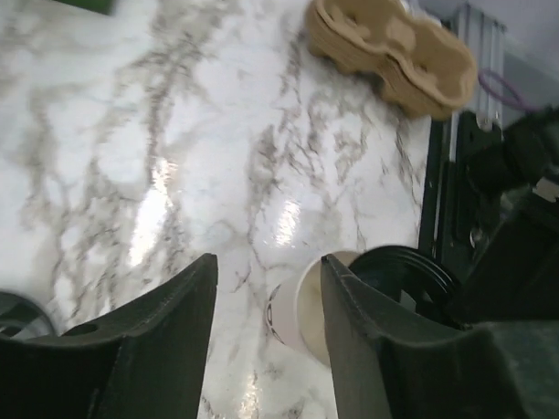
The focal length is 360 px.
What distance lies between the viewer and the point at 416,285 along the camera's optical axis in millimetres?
212

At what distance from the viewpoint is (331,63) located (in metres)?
0.455

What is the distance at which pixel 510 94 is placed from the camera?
562 mm

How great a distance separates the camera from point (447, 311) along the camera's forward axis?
20.5 cm

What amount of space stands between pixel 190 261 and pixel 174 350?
0.247 m

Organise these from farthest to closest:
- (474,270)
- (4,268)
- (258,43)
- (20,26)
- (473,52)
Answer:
1. (473,52)
2. (258,43)
3. (20,26)
4. (4,268)
5. (474,270)

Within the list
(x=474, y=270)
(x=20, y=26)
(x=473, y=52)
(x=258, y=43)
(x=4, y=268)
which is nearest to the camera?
(x=474, y=270)

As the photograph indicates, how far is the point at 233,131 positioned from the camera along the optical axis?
38.1 cm

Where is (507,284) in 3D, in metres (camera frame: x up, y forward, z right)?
(-0.038, 0.179, 0.116)

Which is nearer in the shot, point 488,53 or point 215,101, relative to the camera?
point 215,101

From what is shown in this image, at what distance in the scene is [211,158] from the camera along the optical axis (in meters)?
0.364

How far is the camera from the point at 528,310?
17.4 centimetres

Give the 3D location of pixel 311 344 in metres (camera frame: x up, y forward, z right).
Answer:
(-0.090, 0.234, 0.021)

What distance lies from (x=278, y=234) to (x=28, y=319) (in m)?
0.221

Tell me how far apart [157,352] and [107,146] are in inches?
11.86

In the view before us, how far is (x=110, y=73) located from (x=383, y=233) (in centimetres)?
33.3

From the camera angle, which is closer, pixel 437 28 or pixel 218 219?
pixel 218 219

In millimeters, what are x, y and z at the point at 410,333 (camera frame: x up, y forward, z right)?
(-24, 68, 25)

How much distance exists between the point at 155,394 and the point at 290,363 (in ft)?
0.921

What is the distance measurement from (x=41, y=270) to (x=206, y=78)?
24.5 cm

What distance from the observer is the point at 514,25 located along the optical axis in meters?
0.583

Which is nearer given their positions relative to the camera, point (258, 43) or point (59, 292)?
point (59, 292)

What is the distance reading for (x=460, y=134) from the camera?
1.623ft
